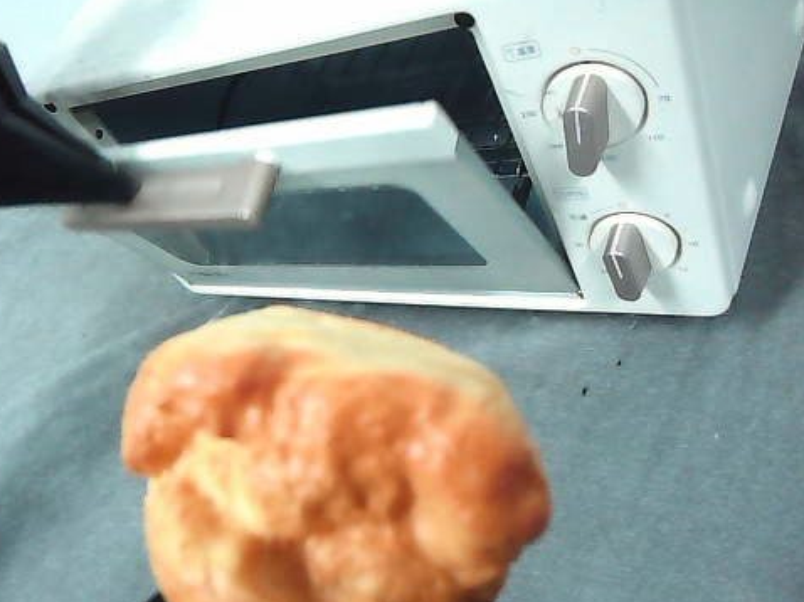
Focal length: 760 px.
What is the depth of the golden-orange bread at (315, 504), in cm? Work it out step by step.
Real size: about 4.8 cm
Opposite edges: (126, 405), (492, 598)
Size in the image = sqrt((492 - 126)^2 + (598 - 405)^2) = 414 px
Depth = focal length * real size / size in the image = 760 * 4.8 / 414 = 8.8 cm
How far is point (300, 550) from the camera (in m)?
0.081
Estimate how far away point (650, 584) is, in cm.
32.2
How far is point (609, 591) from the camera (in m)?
0.329
